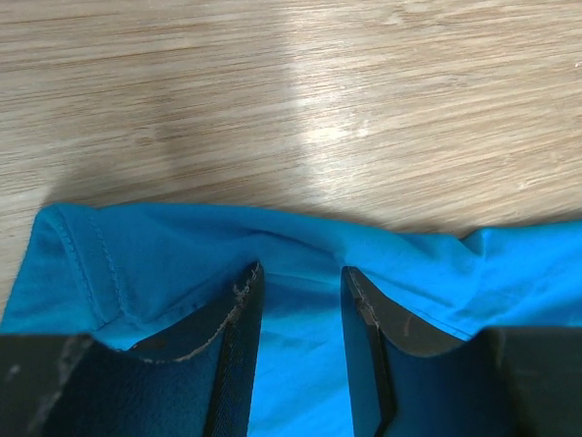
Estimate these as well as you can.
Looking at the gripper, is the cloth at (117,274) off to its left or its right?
Left.
